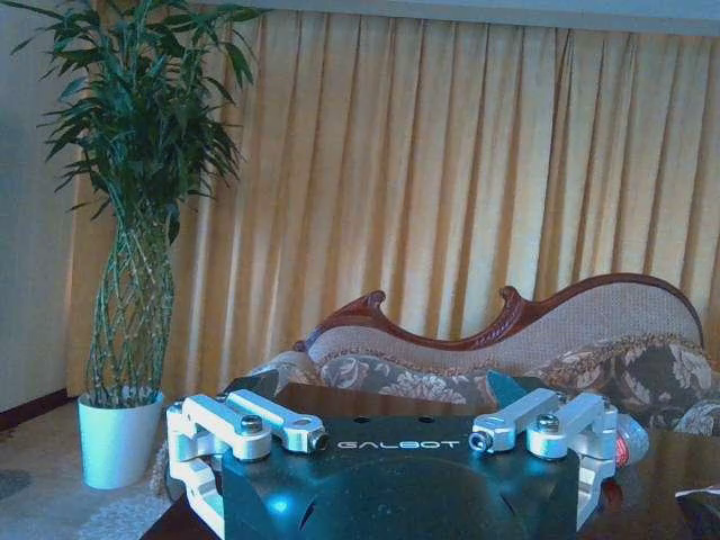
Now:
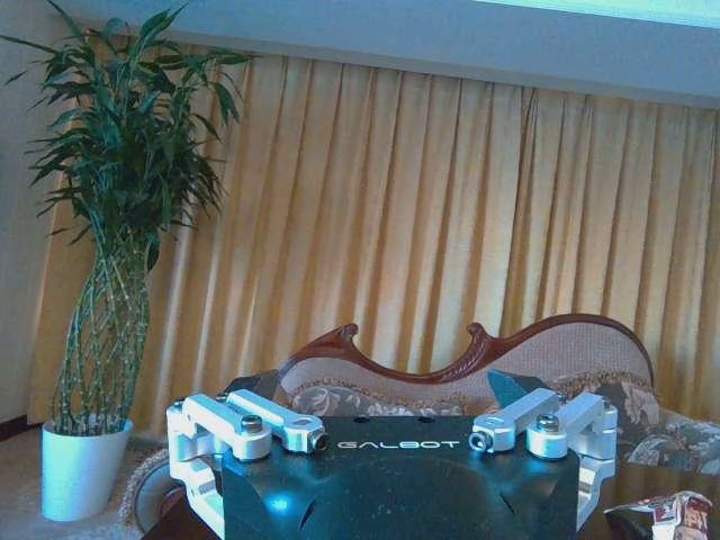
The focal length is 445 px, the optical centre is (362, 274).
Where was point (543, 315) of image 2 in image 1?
[581, 276]
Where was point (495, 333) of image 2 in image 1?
[529, 296]
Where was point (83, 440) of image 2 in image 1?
[118, 412]
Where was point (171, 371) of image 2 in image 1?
[200, 343]
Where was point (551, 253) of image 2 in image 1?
[589, 210]
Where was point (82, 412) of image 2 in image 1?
[115, 385]
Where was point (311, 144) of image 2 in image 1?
[329, 104]
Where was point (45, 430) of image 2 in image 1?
[81, 403]
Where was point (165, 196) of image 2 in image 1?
[181, 165]
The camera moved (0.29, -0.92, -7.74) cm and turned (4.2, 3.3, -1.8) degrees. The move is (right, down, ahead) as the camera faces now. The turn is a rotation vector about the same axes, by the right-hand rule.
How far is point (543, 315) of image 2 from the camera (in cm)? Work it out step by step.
Same point in image 1: (581, 276)
Lens distortion: small
Corrected for the turn = (581, 276) rotated by (-4.2, -3.3, 1.8) degrees = (550, 315)
Parallax in x = 550 - 543 = 7 px, too small to triangulate
Estimated depth ≈ 255.3 cm
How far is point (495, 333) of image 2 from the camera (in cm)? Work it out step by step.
Same point in image 1: (529, 296)
Lens distortion: small
Corrected for the turn = (529, 296) rotated by (-4.2, -3.3, 1.8) degrees = (500, 333)
Parallax in x = 500 - 495 = 5 px, too small to triangulate
Estimated depth ≈ 244.2 cm
